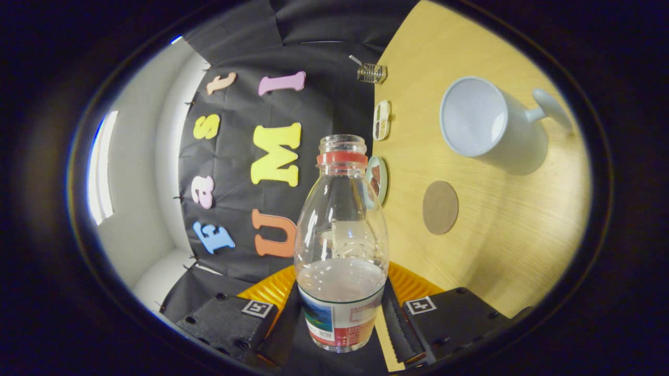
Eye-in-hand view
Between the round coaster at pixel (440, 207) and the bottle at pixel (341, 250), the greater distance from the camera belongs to the round coaster.
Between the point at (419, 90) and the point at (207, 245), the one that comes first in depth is the point at (419, 90).
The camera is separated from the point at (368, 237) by 3.5 in.
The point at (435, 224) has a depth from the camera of 10.3 in.
